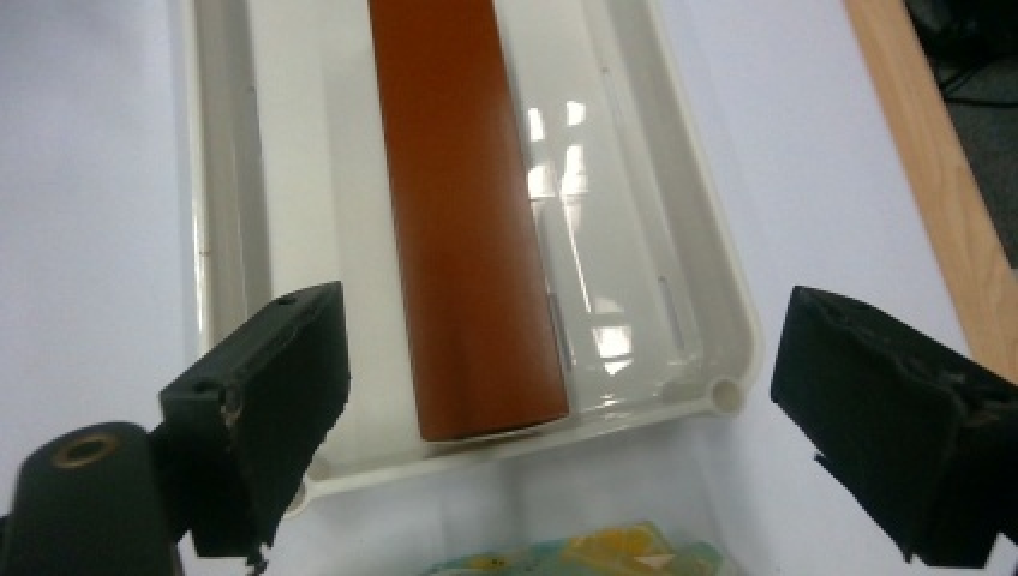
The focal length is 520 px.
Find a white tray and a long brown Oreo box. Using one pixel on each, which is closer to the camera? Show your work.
White tray: at (697, 298), depth ≈ 23.9 cm
Long brown Oreo box: at (466, 217), depth ≈ 17.7 cm
Comparison: 17.7 < 23.9
Closer to the camera: long brown Oreo box
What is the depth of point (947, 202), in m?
0.324
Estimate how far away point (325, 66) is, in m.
0.243
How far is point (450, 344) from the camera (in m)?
0.165
